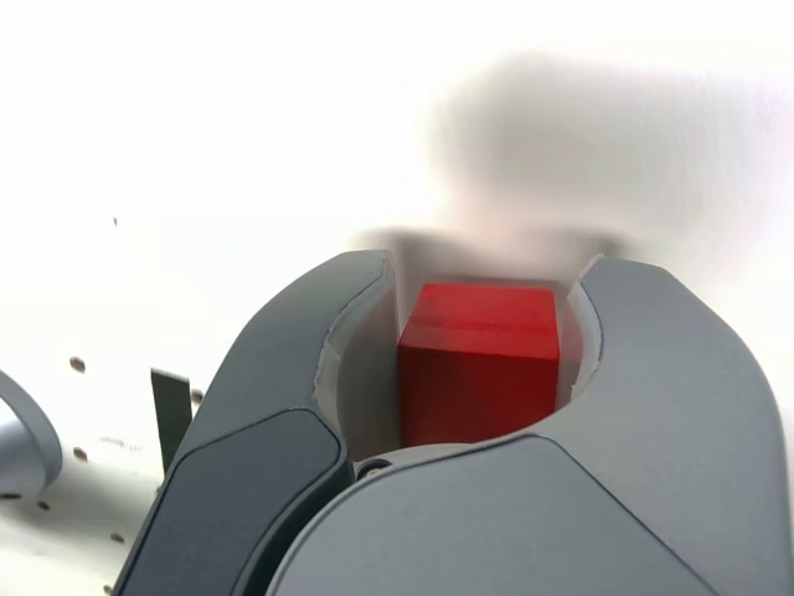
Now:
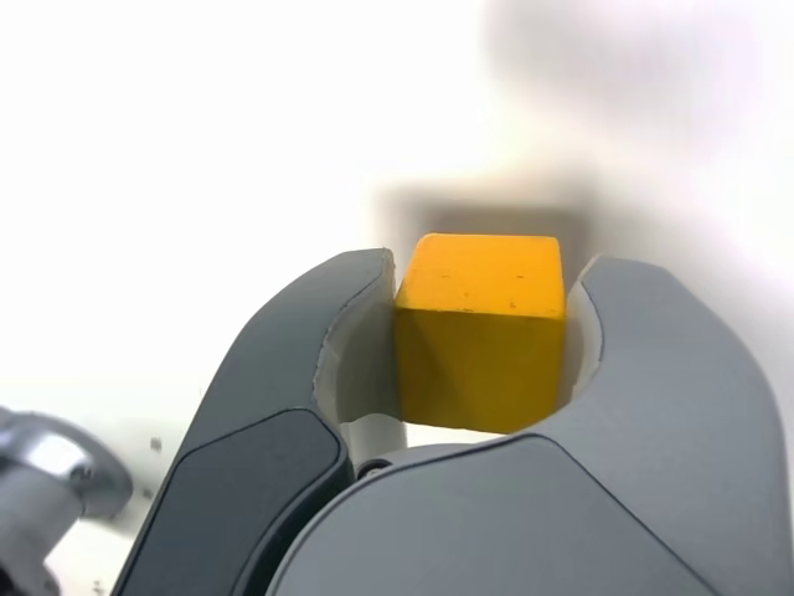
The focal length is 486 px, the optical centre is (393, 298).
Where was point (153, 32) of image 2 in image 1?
out of view
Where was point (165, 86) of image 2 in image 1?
out of view
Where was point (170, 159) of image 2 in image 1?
out of view
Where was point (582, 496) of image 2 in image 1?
on the gripper
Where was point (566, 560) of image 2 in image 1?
on the gripper
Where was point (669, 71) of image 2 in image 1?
out of view
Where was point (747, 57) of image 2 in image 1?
out of view
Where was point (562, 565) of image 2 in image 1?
on the gripper
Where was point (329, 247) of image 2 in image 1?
out of view
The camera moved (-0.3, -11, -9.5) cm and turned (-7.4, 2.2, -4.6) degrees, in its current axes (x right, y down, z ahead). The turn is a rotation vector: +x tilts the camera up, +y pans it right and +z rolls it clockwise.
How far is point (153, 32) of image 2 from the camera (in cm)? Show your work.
Match in image 1: out of view, so can't triangulate
Estimated depth ≈ 17.3 cm
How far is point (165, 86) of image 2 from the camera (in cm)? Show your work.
Match in image 1: out of view, so can't triangulate
Estimated depth ≈ 18.3 cm
